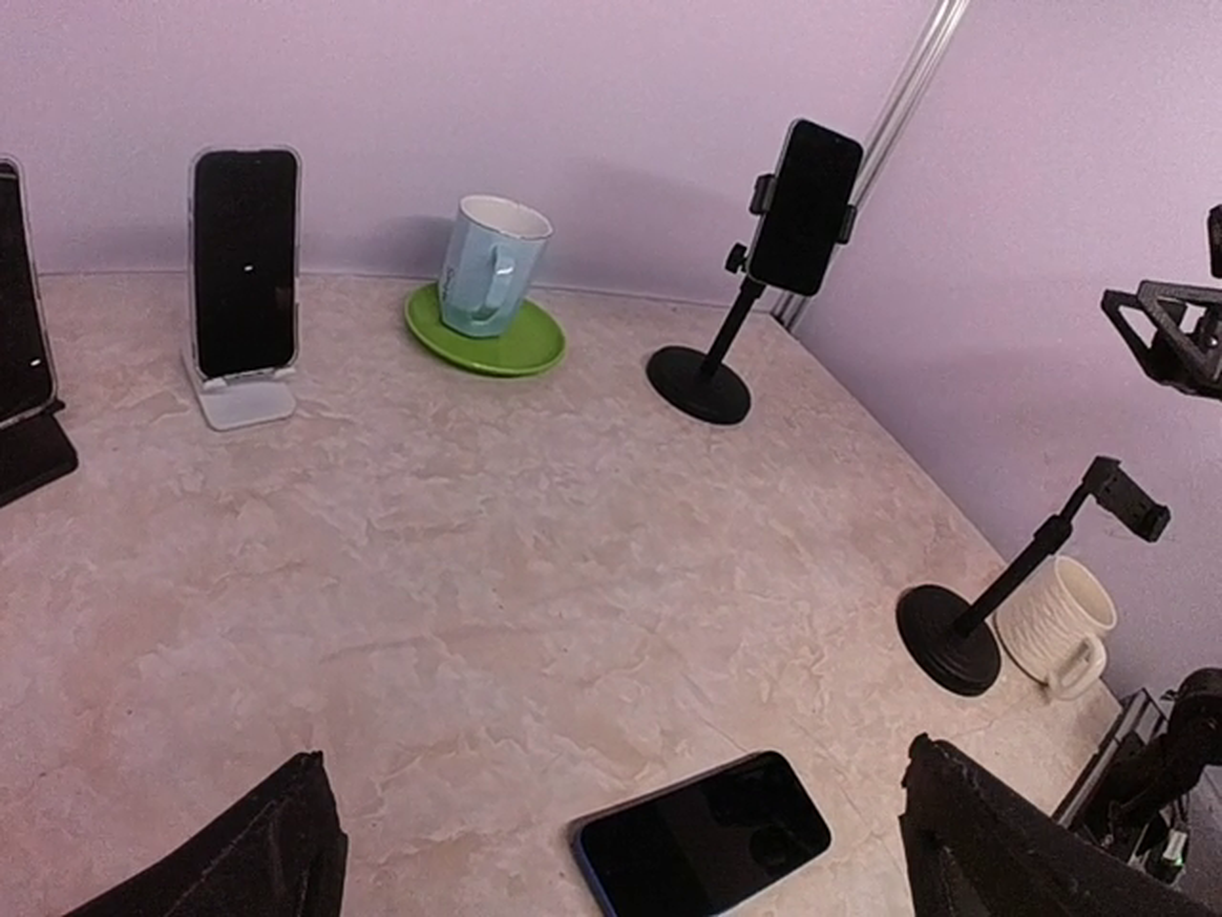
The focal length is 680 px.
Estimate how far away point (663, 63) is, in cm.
62.4
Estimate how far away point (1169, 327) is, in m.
0.345
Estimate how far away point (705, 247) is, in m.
0.839
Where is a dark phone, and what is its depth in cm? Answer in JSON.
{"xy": [821, 161], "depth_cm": 50.2}
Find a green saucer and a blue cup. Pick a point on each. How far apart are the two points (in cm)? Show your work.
Green saucer: pixel (527, 348), depth ≈ 60.4 cm
Blue cup: pixel (499, 239), depth ≈ 51.4 cm
Gap across the image ≈ 7.6 cm
Depth gap = 60.4 - 51.4 = 9.0 cm
Straight-line distance = √(gap across the image² + depth gap²) = √(7.6² + 9.0²) = 11.8 cm
